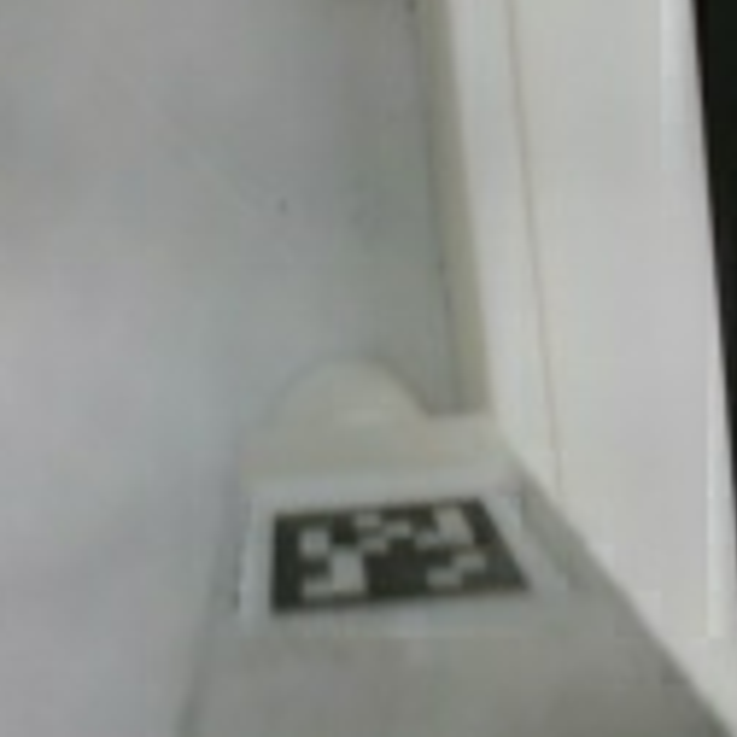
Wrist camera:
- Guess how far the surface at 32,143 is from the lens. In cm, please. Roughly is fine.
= 13
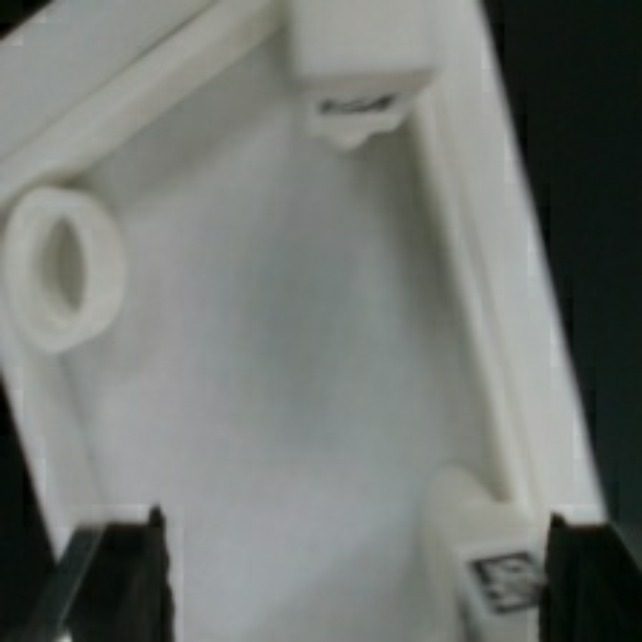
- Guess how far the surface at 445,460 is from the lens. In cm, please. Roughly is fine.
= 19
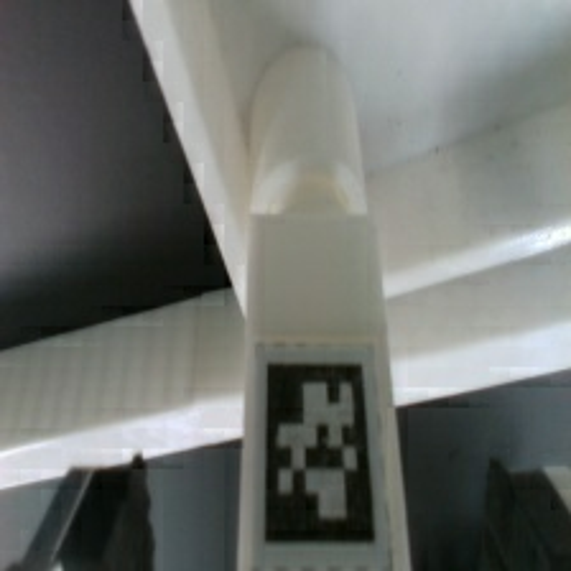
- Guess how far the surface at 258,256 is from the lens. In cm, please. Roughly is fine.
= 9
